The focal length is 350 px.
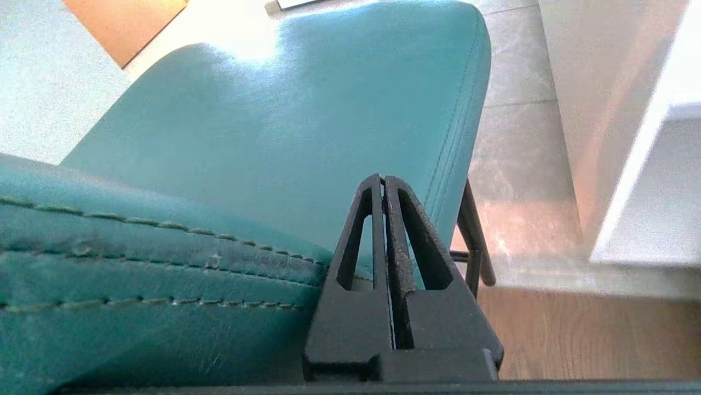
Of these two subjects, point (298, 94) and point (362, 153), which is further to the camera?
point (298, 94)

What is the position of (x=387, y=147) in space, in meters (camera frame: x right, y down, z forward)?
(0.022, -0.032, 0.221)

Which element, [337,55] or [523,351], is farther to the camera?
[523,351]

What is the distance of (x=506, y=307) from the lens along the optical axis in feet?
2.37

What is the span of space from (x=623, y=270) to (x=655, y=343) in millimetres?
138

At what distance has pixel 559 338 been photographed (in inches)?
25.76

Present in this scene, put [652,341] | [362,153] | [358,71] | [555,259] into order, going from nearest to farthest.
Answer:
[362,153] → [358,71] → [652,341] → [555,259]

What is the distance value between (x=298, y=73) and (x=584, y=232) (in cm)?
73.5

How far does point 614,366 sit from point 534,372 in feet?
0.42

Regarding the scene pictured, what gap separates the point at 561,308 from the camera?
27.05 inches

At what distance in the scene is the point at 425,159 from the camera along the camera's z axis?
20.6cm

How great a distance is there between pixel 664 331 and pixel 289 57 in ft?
2.48

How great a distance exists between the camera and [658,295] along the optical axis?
64.5cm

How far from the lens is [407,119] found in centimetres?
23.2

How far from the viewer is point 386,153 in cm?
21.8

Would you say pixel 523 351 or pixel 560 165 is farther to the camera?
pixel 560 165

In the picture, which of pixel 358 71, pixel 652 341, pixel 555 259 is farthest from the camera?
pixel 555 259

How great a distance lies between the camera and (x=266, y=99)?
11.87 inches

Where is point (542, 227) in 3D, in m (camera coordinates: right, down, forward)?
(0.437, 0.066, 0.811)

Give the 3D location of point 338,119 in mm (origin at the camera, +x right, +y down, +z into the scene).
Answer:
(-11, -57, 254)

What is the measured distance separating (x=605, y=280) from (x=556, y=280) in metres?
0.09

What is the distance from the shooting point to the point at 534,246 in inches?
30.98

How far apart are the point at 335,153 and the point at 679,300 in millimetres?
748
